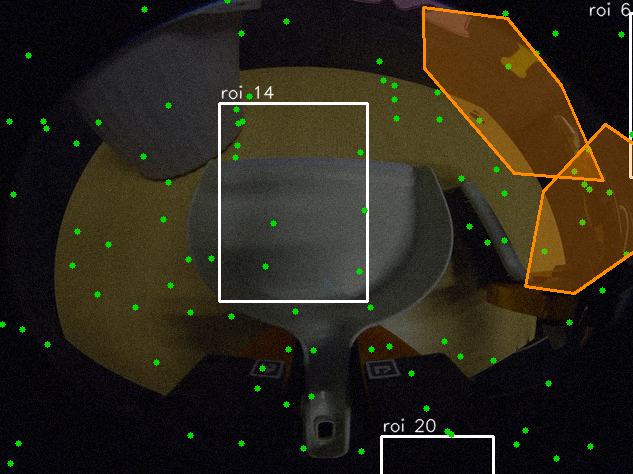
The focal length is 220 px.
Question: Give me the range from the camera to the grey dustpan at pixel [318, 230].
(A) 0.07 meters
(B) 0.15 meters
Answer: (B) 0.15 meters

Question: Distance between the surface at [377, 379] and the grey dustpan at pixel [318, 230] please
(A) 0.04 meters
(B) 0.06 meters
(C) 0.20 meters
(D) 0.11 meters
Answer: (D) 0.11 meters

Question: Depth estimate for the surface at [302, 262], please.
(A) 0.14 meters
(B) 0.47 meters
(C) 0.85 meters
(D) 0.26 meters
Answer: (A) 0.14 meters

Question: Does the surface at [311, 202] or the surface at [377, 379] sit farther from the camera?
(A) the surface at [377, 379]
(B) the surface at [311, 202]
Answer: (B) the surface at [311, 202]

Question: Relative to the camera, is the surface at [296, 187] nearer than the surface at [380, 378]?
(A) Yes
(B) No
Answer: (B) No

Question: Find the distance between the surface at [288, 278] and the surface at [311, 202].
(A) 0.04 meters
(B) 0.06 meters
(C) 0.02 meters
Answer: (B) 0.06 meters

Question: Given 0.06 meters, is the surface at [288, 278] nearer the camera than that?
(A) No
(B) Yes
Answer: (A) No

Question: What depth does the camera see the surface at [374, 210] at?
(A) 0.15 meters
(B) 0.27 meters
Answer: (A) 0.15 meters

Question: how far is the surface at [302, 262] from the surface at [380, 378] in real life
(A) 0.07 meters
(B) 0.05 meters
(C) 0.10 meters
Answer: (C) 0.10 meters

